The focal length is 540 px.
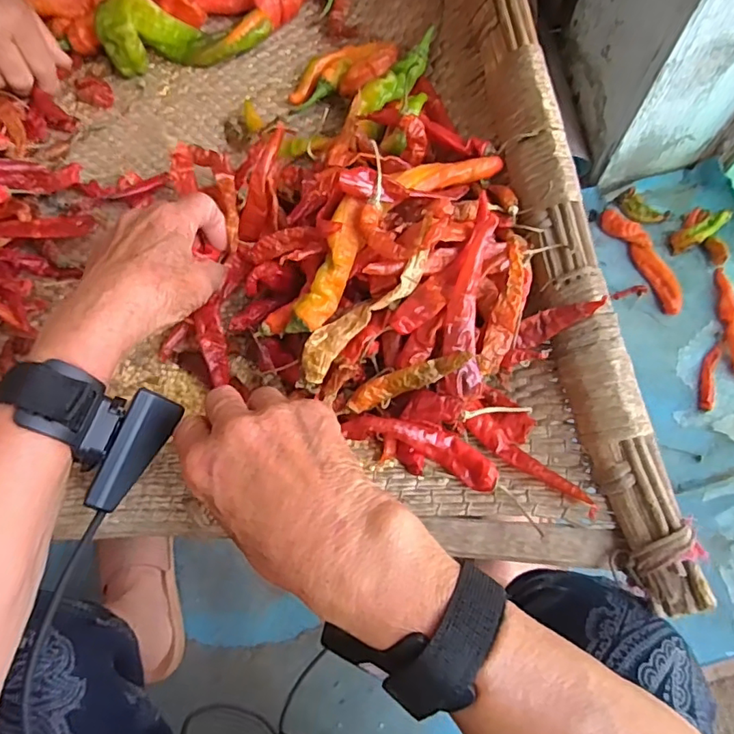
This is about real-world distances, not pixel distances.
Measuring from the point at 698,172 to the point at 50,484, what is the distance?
104.7 centimetres

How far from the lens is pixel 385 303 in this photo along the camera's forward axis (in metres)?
0.328

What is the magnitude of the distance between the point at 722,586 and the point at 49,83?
36.71 inches

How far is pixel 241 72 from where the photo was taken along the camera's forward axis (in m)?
0.504

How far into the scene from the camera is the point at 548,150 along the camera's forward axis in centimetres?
35.6

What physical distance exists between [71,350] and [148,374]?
12.8 centimetres

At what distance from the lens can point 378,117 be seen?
407mm

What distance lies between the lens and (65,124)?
1.602 feet

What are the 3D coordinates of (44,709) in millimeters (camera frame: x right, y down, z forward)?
(-162, 172, 270)

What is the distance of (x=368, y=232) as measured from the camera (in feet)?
1.078

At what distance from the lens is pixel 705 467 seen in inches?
29.87

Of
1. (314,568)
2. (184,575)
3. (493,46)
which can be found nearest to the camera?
(314,568)

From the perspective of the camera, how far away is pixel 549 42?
0.902 meters

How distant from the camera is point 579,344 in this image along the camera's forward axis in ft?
1.103

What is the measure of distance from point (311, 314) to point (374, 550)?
0.153 meters

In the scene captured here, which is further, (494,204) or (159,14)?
(159,14)

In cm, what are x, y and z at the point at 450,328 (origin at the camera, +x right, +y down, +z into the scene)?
(5.0, -2.3, 32.1)

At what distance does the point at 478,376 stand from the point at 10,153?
1.390 feet

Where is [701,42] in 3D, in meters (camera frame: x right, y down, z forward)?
(0.407, -0.395, 0.655)

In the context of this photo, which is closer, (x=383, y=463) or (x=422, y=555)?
(x=422, y=555)

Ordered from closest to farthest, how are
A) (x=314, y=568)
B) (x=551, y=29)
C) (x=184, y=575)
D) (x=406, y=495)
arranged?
(x=314, y=568) → (x=406, y=495) → (x=184, y=575) → (x=551, y=29)

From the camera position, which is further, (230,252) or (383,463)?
(230,252)

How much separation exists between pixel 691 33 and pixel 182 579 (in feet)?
3.017
